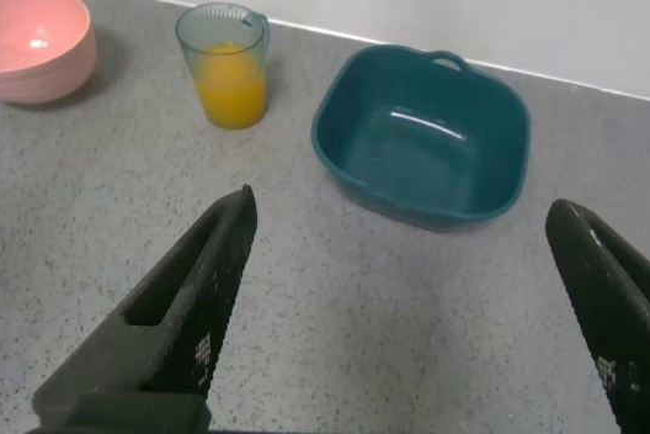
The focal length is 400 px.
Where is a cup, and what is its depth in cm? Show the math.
Position in the image: (224, 65)
Edge pixels: (188, 65), (265, 65)
Span in pixels = 265 − 188 = 77 px
Physical span ≈ 7.4 cm
Depth = focal length × physical span ÷ span in pixels = 400 × 7.4 ÷ 77 = 38.4 cm
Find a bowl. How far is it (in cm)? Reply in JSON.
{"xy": [28, 51], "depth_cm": 45.5}
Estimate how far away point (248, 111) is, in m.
0.452
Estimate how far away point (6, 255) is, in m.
0.358
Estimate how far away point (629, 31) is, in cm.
54.1
